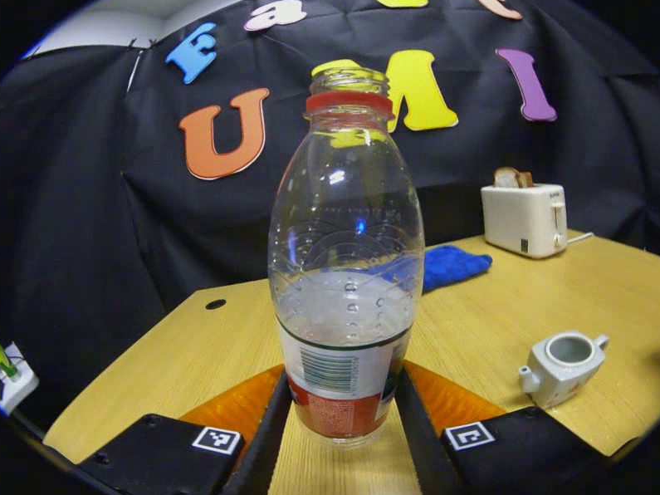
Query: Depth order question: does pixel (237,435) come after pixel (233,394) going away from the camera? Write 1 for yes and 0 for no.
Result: 0
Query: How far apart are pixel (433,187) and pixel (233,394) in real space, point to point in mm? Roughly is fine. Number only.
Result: 623
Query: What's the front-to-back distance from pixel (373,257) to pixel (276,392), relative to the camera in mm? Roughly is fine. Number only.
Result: 25
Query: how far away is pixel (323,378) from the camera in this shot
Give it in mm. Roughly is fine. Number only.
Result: 94
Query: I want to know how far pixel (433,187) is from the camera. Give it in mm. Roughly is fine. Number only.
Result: 591
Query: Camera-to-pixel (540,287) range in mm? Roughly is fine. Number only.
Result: 297
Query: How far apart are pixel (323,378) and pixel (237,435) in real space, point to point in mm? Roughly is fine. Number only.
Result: 44
